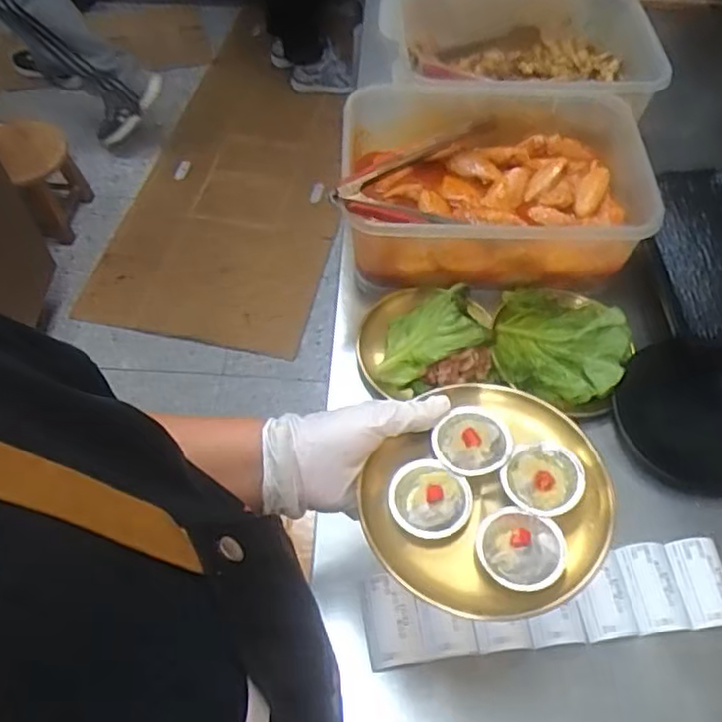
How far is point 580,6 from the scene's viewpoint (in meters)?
1.032

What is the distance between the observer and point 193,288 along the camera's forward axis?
187.7 cm

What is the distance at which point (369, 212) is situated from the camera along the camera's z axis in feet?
2.301

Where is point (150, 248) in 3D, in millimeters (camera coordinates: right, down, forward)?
(-609, -327, 1946)

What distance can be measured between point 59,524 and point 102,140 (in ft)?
7.207

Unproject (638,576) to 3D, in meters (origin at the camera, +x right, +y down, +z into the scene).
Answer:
(0.257, 0.199, 0.623)

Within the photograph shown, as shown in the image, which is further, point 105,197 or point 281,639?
point 105,197

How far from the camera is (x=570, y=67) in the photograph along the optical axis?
0.984 m

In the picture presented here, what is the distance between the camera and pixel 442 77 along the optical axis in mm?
895

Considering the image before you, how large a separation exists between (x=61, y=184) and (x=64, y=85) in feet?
1.370

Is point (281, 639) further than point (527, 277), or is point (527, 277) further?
point (527, 277)

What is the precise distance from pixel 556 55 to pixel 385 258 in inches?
19.29

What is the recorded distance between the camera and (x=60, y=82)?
2176 mm

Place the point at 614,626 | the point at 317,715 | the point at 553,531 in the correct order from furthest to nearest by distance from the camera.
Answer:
the point at 614,626 > the point at 553,531 > the point at 317,715

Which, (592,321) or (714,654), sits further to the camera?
(592,321)

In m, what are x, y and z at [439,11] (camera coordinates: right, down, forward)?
(0.126, -0.564, 1.084)

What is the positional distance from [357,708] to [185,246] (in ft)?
5.207

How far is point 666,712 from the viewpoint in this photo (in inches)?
22.83

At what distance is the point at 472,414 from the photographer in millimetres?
485

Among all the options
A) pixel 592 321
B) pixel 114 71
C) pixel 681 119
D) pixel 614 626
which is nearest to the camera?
pixel 614 626

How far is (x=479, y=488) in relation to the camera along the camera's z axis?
18.27 inches

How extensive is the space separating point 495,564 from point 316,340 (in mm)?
1337

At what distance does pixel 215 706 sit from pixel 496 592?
220 millimetres
